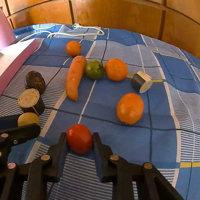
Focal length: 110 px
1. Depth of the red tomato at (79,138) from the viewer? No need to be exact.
Around 10 cm
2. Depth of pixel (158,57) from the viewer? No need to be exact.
Around 27 cm
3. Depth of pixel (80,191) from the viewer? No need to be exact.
Around 8 cm
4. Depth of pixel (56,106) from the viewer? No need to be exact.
Around 15 cm
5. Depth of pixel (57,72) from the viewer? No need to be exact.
Around 21 cm
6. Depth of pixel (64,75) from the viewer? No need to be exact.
Around 20 cm
